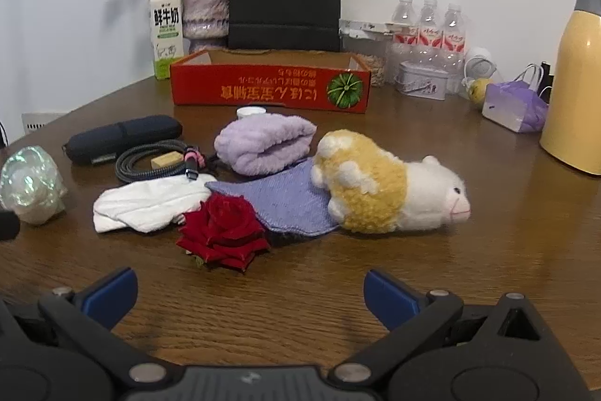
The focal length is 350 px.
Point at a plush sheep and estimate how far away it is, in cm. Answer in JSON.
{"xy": [380, 193], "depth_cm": 22.5}
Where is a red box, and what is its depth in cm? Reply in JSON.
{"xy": [296, 79], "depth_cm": 52.1}
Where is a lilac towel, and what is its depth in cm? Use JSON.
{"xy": [257, 144], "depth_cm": 31.6}
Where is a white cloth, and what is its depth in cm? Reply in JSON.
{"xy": [145, 206], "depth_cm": 27.3}
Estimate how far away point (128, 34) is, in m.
0.941
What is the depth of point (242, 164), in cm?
31.9
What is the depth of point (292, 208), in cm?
28.7
